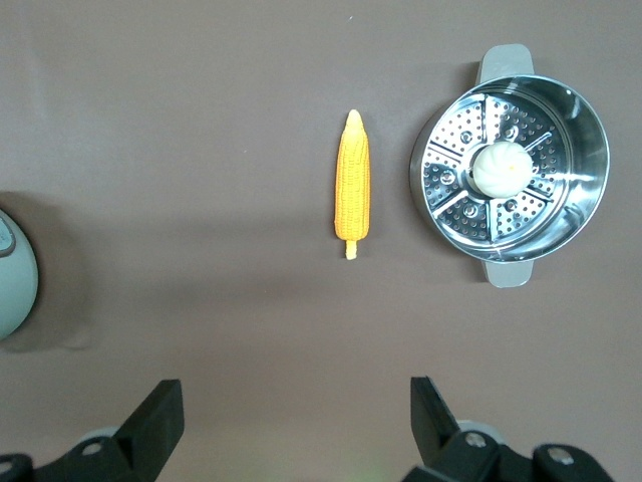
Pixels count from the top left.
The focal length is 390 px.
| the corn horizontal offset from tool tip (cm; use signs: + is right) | 5.3 |
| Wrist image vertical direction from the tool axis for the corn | up |
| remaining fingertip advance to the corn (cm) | 38.3 |
